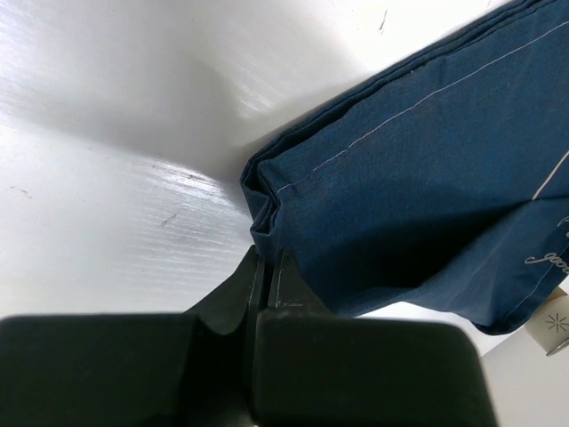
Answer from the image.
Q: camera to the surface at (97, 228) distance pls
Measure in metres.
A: 0.145
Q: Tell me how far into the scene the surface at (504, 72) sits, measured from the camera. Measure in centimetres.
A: 17.5
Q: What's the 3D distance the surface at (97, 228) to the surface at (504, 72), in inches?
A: 8.2
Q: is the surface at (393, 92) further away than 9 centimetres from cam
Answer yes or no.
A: yes
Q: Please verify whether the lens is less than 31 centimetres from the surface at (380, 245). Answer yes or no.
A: yes
